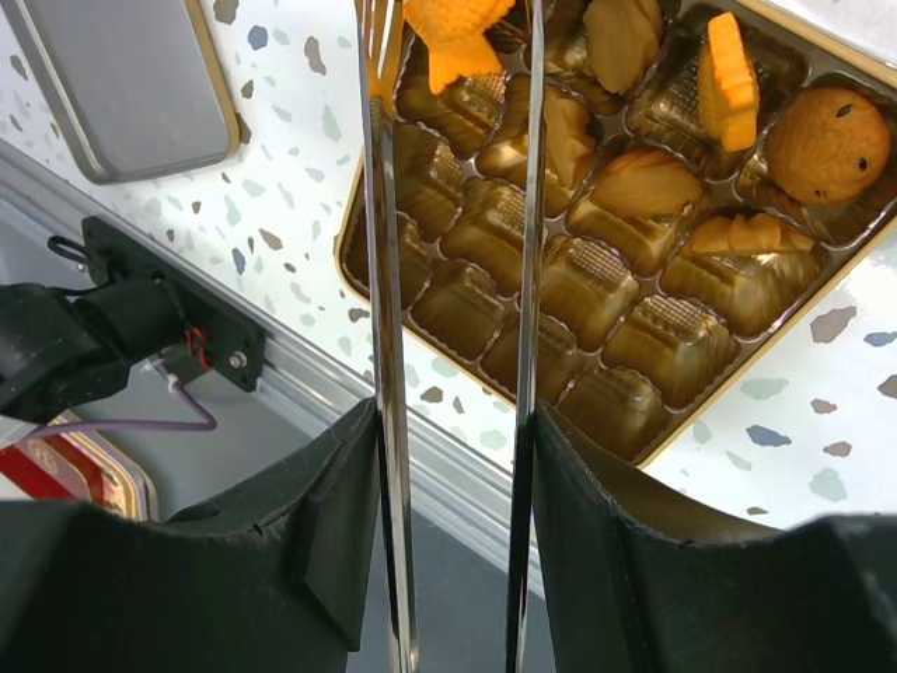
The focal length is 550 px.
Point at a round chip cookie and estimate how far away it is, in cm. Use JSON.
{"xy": [830, 140], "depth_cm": 18.6}
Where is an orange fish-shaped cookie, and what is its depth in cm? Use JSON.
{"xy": [450, 27], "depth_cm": 19.9}
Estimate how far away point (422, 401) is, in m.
0.39
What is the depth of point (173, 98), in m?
0.36
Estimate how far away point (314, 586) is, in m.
0.08
